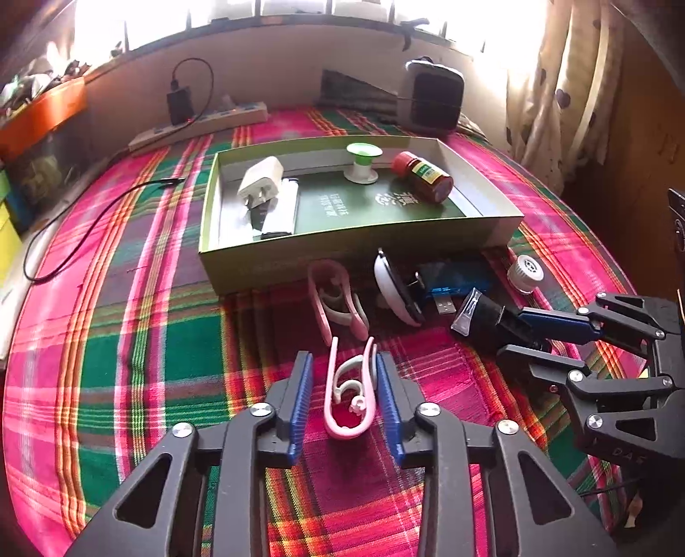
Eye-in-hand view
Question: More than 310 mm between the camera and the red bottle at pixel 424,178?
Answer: No.

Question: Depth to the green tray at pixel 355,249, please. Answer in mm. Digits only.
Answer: 154

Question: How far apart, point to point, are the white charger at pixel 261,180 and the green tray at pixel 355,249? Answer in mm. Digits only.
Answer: 96

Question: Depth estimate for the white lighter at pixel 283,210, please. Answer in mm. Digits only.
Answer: 186

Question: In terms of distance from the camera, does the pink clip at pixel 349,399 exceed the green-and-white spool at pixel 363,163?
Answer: No.

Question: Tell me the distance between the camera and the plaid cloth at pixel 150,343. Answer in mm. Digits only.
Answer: 126

